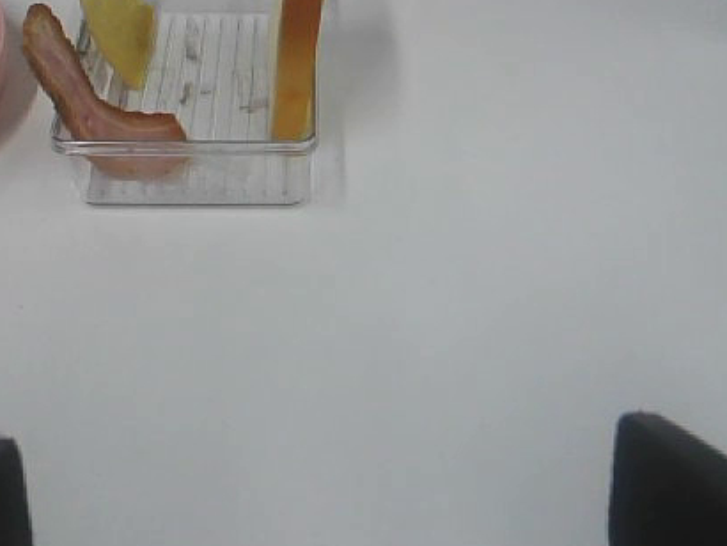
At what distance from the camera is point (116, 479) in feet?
1.220

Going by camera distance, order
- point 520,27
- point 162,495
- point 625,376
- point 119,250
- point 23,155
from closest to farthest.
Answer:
point 162,495 → point 625,376 → point 119,250 → point 23,155 → point 520,27

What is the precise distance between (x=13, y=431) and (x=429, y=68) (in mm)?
325

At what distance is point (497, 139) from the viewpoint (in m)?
0.516

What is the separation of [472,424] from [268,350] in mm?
99

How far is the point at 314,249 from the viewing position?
458mm

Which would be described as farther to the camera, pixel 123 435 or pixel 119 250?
pixel 119 250

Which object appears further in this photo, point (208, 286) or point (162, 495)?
point (208, 286)

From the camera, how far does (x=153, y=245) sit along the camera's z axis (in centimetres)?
45.4

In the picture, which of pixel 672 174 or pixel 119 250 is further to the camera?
pixel 672 174

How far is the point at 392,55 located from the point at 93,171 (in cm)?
20.9

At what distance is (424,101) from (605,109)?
10.7 centimetres

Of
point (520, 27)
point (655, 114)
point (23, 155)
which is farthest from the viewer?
point (520, 27)

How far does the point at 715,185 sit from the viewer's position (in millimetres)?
500

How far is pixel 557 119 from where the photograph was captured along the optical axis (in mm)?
528

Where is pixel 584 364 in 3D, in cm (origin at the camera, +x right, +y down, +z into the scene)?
(10.2, 4.2, 42.0)

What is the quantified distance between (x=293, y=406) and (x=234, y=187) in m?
0.130

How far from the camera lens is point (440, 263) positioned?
0.455m

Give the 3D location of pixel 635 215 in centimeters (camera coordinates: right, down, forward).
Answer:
(14.4, -3.1, 48.3)

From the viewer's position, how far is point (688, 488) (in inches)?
4.01

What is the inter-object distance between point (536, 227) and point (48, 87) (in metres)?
0.260

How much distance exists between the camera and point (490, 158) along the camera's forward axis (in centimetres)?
50.5

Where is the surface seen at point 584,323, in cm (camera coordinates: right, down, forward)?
(10.6, 2.4, 43.5)
